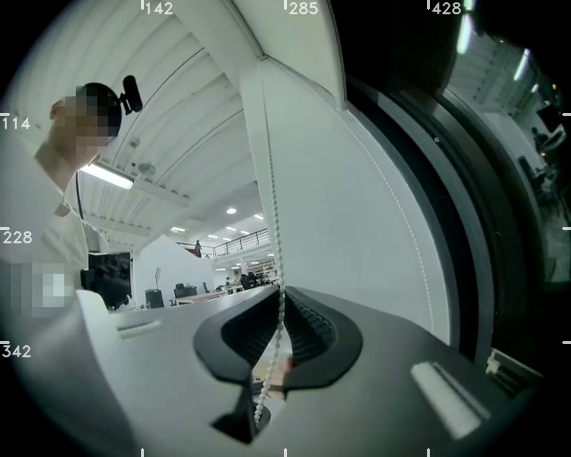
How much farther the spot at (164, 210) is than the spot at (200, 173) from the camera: 0.4 m.
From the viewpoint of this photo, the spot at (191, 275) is 4.1 m away.
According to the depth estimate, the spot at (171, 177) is 1.5 m from the camera.
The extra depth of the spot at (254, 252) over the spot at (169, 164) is 3.7 m.
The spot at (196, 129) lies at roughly 1.1 m from the camera.
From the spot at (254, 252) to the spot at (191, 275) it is 2.5 m.
